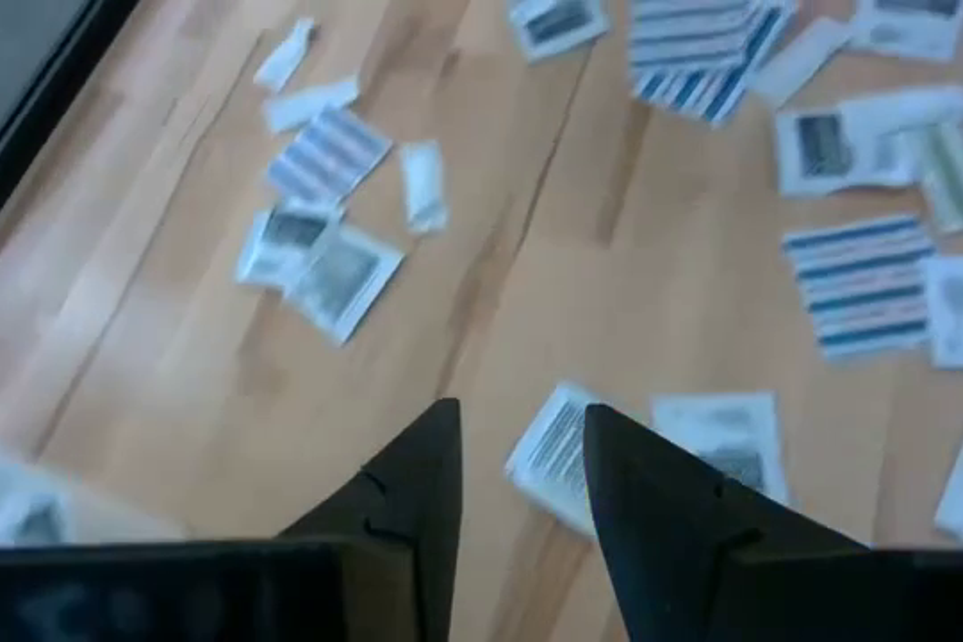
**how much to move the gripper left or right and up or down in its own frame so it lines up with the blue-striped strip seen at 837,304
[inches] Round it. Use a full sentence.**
It's 6 inches right and 1 inch down in the gripper's frame.

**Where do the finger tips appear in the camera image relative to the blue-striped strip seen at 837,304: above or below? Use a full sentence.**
In the camera image, the finger tips are below the blue-striped strip seen at 837,304.

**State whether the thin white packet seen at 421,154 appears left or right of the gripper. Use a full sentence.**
To bring the tool in line with the thin white packet seen at 421,154, nudge it left.

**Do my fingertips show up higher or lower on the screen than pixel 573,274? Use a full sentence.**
In the photo, the fingertips appear lower than pixel 573,274.

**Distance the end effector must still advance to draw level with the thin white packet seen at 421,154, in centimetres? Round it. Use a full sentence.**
In the gripper's forward direction, the gap from the tips to the thin white packet seen at 421,154 measures 25 centimetres.

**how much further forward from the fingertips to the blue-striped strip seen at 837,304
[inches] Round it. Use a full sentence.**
The fingertips would draw level with the blue-striped strip seen at 837,304 after a forward move of 6 inches.

